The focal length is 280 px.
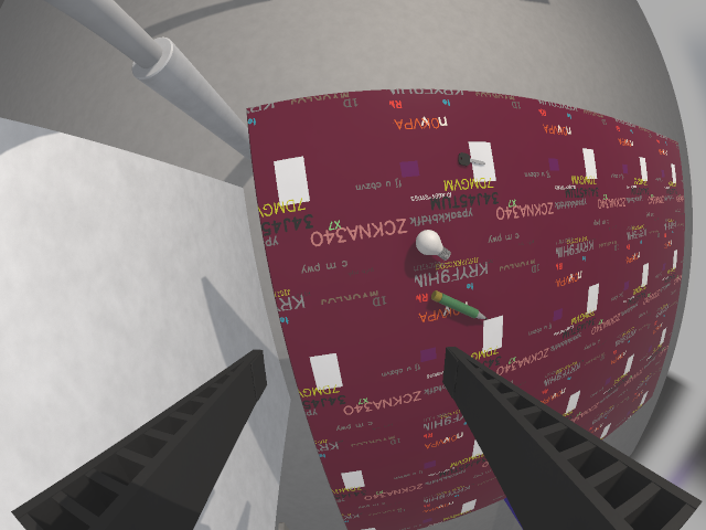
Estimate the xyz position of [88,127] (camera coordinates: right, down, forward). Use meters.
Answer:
(-1.602, -0.833, 1.028)

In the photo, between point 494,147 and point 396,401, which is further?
point 396,401

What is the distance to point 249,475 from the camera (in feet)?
2.104

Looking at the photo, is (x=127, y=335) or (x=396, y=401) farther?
(x=396, y=401)

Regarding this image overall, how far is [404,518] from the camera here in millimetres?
563

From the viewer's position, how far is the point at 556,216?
45.0 centimetres

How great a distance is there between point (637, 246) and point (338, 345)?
2.723ft

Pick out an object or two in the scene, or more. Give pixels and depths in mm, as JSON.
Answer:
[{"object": "marker", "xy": [457, 305], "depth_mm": 437}, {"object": "key", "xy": [467, 159], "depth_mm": 411}, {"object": "bulb", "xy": [431, 244], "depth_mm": 393}]

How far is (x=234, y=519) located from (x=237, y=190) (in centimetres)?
118.5

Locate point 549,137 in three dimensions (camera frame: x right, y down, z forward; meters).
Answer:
(0.387, -0.250, 0.422)

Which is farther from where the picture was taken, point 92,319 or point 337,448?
point 337,448

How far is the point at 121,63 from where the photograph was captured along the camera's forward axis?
0.983 metres

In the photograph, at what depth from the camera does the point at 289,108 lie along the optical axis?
374 mm

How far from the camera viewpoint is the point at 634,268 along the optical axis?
50.8 cm

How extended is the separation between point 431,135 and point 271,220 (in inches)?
11.03

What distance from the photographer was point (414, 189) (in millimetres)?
414

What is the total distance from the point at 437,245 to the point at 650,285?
2.722 feet

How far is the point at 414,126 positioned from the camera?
1.303ft
